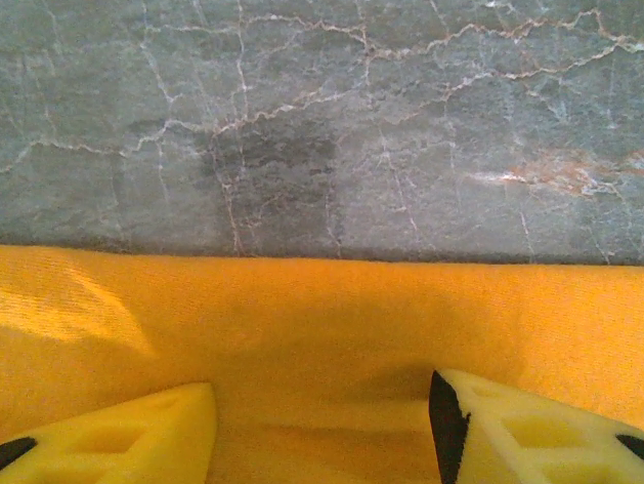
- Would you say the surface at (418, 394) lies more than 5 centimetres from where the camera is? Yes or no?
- Yes.
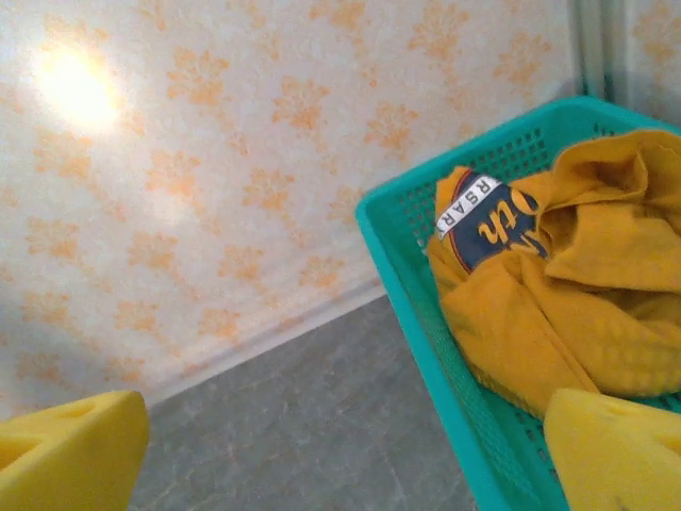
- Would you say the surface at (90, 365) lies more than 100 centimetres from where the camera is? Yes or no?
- No.
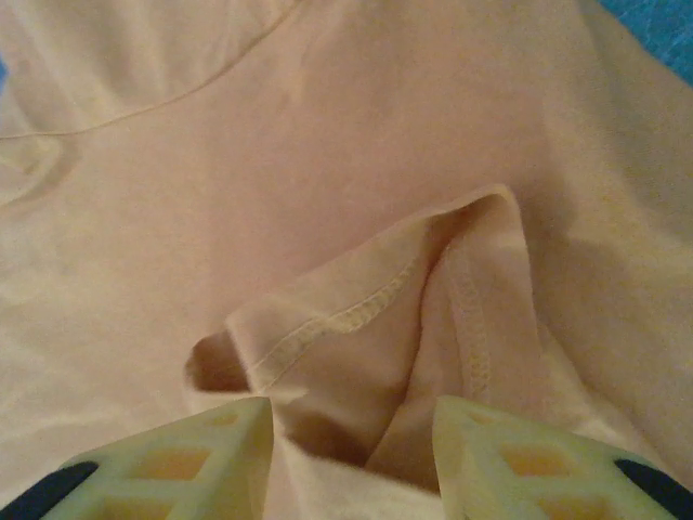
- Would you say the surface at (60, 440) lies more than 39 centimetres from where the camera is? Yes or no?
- No.
